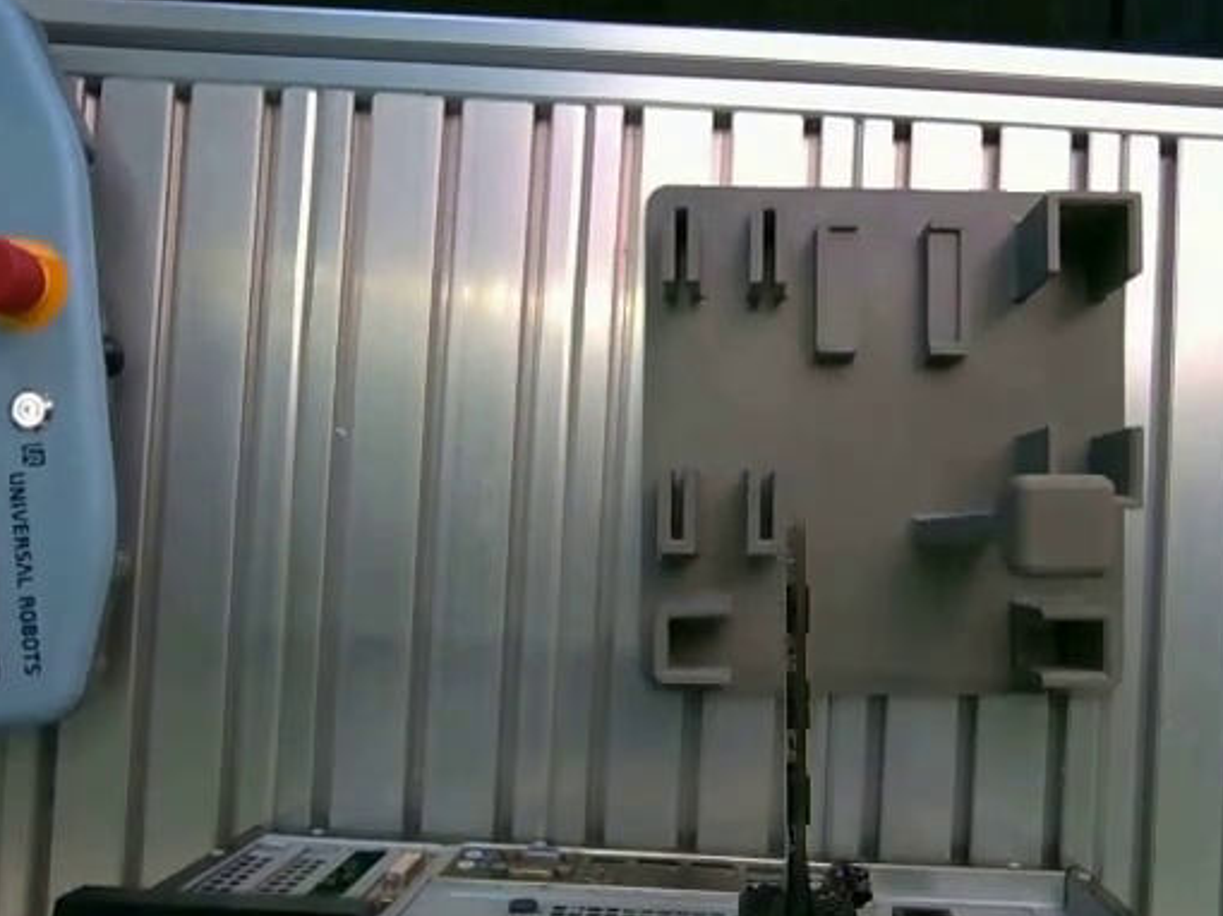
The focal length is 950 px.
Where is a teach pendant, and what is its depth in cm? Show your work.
Pixel: (32, 375)
Edges: (44, 41), (44, 722)
Span in the image = 722 - 41 = 681 px
Actual span ~ 26.9 cm
Depth = focal length * actual span / span in the image = 950 * 26.9 / 681 = 37.5 cm
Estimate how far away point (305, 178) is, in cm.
40.9
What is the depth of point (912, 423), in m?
0.41
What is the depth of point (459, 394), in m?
0.41
